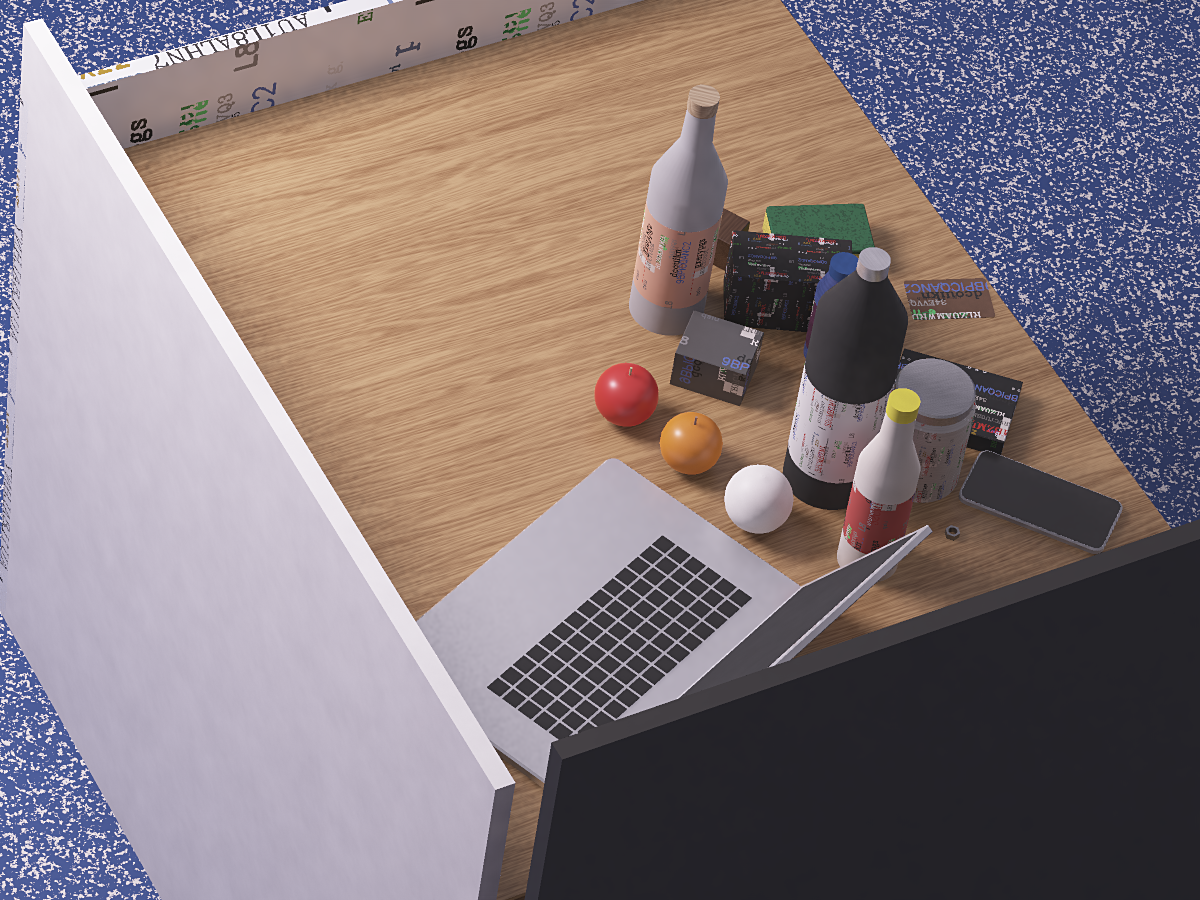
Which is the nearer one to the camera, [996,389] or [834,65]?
[996,389]

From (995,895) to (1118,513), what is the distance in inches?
16.50

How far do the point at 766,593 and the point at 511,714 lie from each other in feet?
0.97

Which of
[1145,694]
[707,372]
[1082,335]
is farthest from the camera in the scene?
[1082,335]

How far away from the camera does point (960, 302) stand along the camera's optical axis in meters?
5.35

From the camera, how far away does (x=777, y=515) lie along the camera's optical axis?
16.666 ft

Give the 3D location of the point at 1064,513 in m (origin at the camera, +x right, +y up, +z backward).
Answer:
(0.455, -0.062, -5.170)

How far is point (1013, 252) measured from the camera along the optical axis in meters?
6.40

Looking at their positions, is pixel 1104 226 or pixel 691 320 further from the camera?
pixel 1104 226

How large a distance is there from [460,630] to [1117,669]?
2.060 feet

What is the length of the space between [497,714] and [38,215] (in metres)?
0.79

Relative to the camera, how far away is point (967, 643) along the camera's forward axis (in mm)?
4645

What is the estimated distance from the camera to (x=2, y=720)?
575.7cm

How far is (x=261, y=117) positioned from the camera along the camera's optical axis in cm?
541.6

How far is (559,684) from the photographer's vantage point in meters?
4.95

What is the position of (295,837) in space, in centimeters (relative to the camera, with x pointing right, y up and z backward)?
(-29.8, -37.9, -515.9)

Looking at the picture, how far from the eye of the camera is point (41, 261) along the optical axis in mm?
5356

